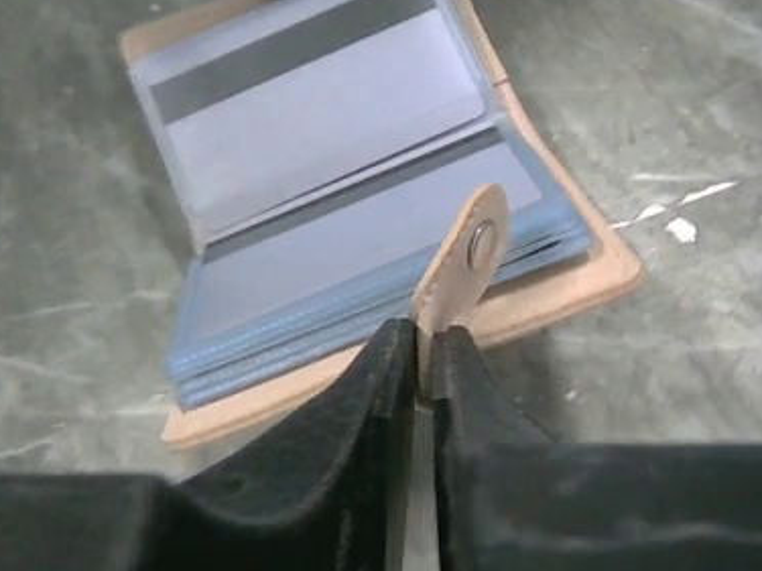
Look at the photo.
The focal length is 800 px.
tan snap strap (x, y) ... 470,259
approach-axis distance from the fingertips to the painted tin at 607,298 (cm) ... Not in the image.
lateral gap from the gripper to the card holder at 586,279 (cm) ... 3 right
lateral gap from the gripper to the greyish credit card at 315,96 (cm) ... 4 left
